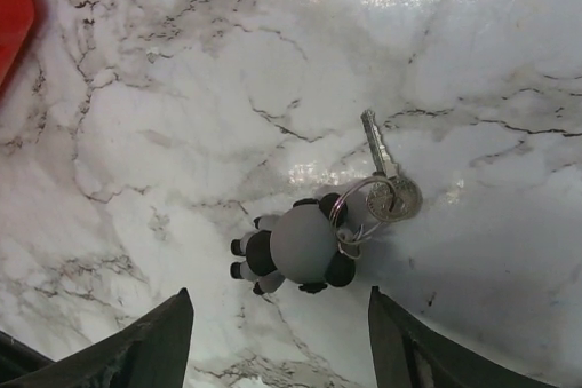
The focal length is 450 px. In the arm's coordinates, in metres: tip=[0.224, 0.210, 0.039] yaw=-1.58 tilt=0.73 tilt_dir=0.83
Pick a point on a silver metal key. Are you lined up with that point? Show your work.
Silver metal key: at (375, 142)
Going straight down, the gripper lands at: (320, 274)
Error right in the picture ≈ 0.021 m
Error up in the picture ≈ 0.051 m
Picture right, in the arm's axes = (cos(yaw), sin(yaw)) = (cos(-1.58), sin(-1.58)) = (-0.009, -1.000)
Picture up, in the arm's axes = (-sin(yaw), cos(yaw)) = (1.000, -0.009)
Move = error right · picture right + error up · picture up = 0.021 · (-0.009, -1.000) + 0.051 · (1.000, -0.009) = (0.051, -0.021) m
Goal = tip + move = (0.224, 0.210) + (0.051, -0.021) = (0.275, 0.189) m
Length of the move = √(0.051² + (-0.021)²) = 0.055 m
Lined up (within 0.02 m)? 0.055 ≥ 0.02, so no
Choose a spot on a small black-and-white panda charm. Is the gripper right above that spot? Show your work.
Small black-and-white panda charm: at (303, 243)
Going straight down, the gripper lands at: (320, 274)
Error right in the picture ≈ 0.007 m (as if seen from straight overhead; perspective puts the point's pixel left of the landing spot)
Error up in the picture ≈ 0.022 m
Picture right, in the arm's axes = (cos(yaw), sin(yaw)) = (cos(-1.58), sin(-1.58)) = (-0.009, -1.000)
Picture up, in the arm's axes = (-sin(yaw), cos(yaw)) = (1.000, -0.009)
Move = error right · picture right + error up · picture up = 0.007 · (-0.009, -1.000) + 0.022 · (1.000, -0.009) = (0.022, -0.007) m
Goal = tip + move = (0.224, 0.210) + (0.022, -0.007) = (0.246, 0.203) m
Length of the move = √(0.022² + (-0.007)²) = 0.023 m
Lined up (within 0.02 m)? 0.023 ≥ 0.02, so no
